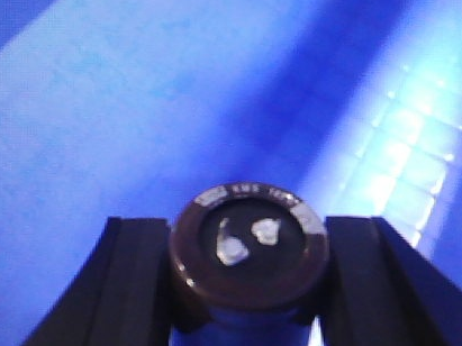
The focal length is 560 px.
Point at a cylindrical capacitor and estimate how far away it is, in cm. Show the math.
Pixel: (248, 244)
Endpoints: (174, 288), (317, 288)
Size in pixels = 317 - 174 = 143 px
Physical size: about 2.3 cm
Distance = focal length * physical size / size in pixels = 560 * 2.3 / 143 = 9.0 cm
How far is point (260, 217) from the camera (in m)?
0.101
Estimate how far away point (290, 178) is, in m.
0.286
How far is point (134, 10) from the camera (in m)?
0.325
